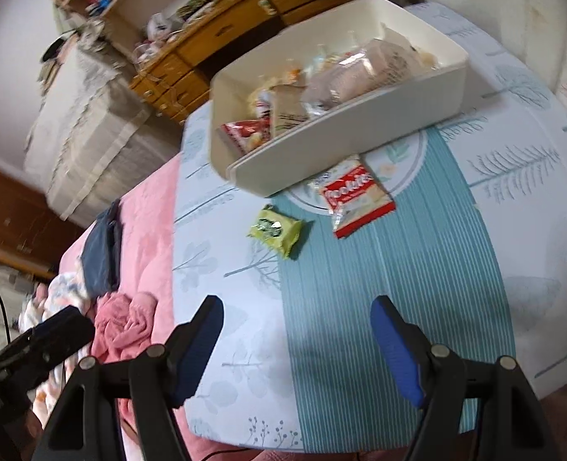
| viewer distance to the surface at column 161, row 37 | 37.9 in |
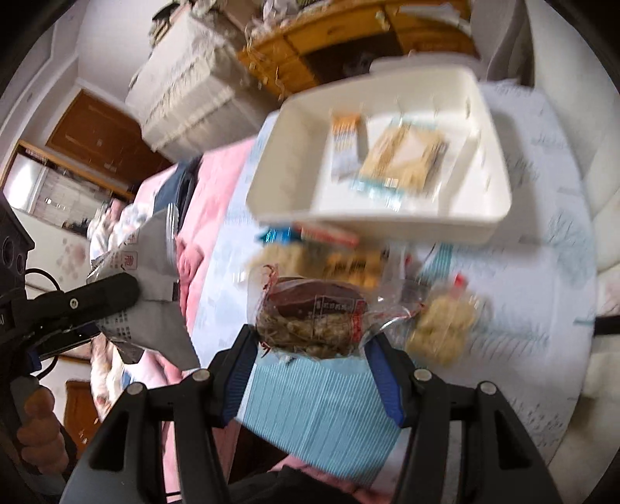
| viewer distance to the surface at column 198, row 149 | 69.7 in |
